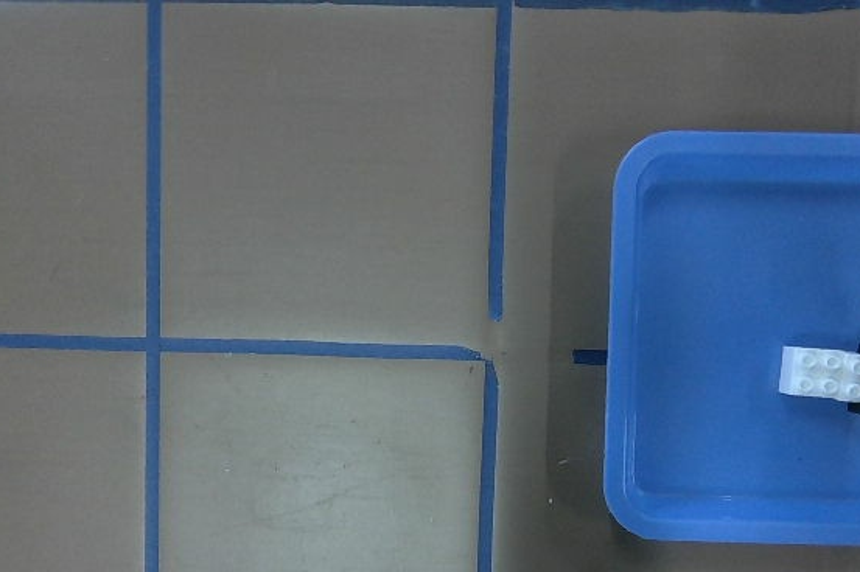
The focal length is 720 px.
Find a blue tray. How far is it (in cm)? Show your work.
Location: (759, 241)
Edge pixels: (779, 543), (786, 134)
Apparent size = sqrt((786 - 779)^2 + (543 - 134)^2) = 409 px
True size: about 26.4 cm
Depth = focal length * true size / apparent size = 720 * 26.4 / 409 = 46.5 cm
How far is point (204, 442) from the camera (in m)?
0.518
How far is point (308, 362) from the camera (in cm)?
51.1
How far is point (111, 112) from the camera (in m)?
0.504
